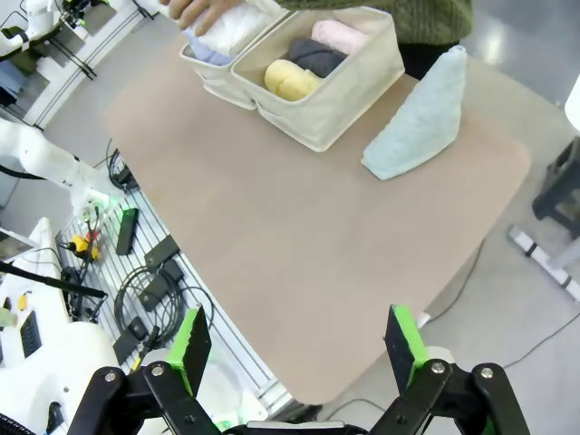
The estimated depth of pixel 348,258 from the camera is 535mm.
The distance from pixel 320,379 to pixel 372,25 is 669mm.
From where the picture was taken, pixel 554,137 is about 1277mm away.
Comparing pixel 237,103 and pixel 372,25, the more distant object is pixel 237,103.
